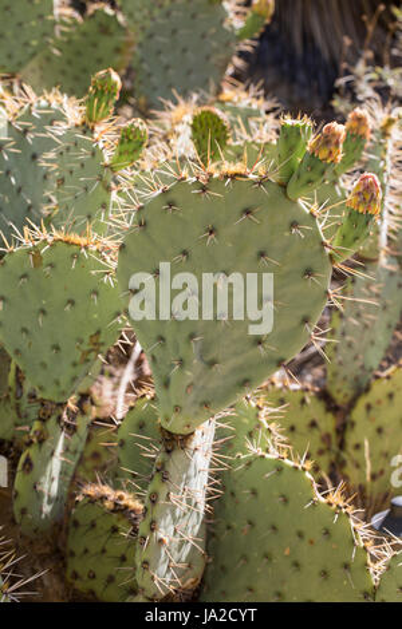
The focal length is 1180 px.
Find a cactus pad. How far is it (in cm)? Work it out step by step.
Location: (103, 544)
Edges: (102, 600), (105, 486)
Apparent span = √((105 − 102)² + (600 − 486)²) = 114 px
Real span ≈ 11.0 cm
Distance from the camera = focal length × real span ÷ apparent span = 1180 × 11.0 ÷ 114 = 113.9 cm
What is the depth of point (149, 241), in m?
0.91
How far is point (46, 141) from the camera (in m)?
1.21
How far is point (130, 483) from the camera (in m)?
1.15
